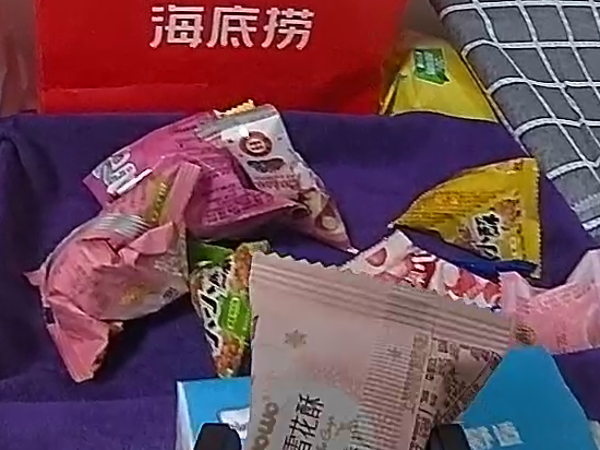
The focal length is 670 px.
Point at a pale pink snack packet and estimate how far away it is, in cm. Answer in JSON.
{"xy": [114, 270], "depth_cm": 26.2}
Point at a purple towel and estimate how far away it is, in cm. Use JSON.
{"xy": [23, 423], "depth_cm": 22.6}
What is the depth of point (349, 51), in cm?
40.6
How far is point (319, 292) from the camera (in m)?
0.120
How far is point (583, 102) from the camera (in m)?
0.491
